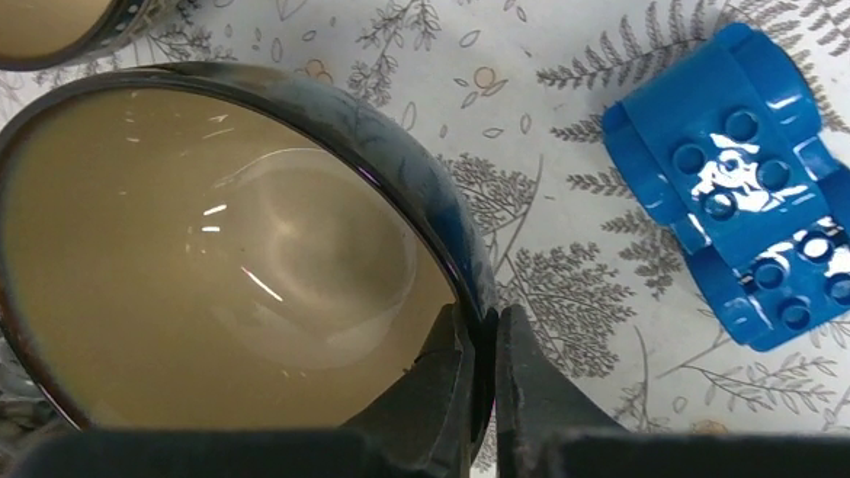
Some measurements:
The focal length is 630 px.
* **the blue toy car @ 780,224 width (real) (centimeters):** 4.9
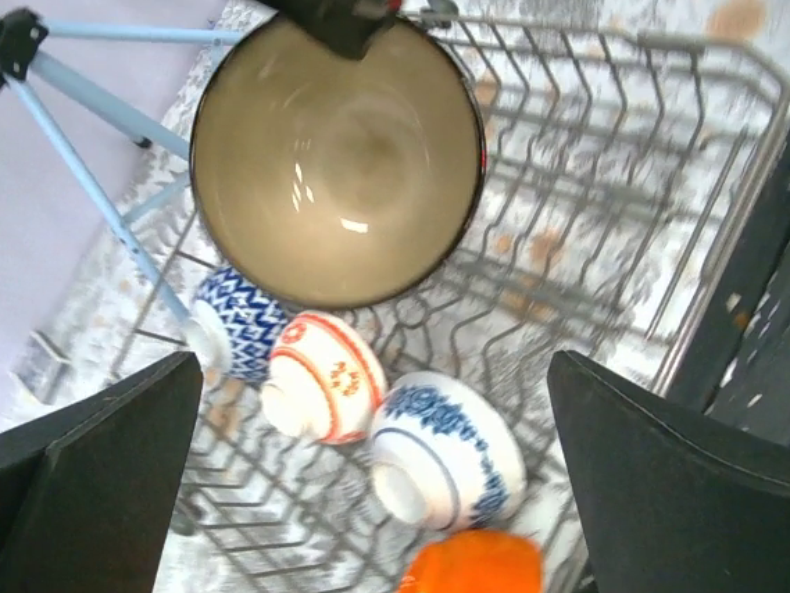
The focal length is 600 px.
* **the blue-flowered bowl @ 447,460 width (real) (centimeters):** 9.4
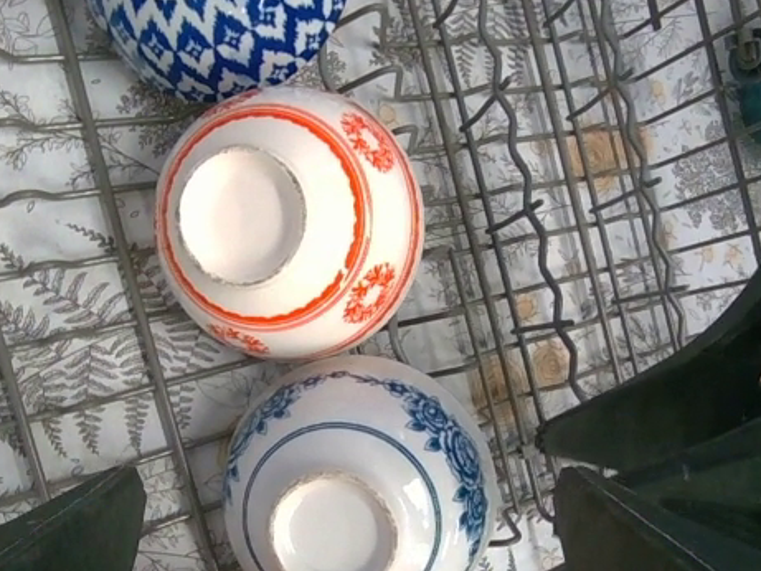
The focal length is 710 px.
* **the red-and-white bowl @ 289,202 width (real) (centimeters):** 10.2
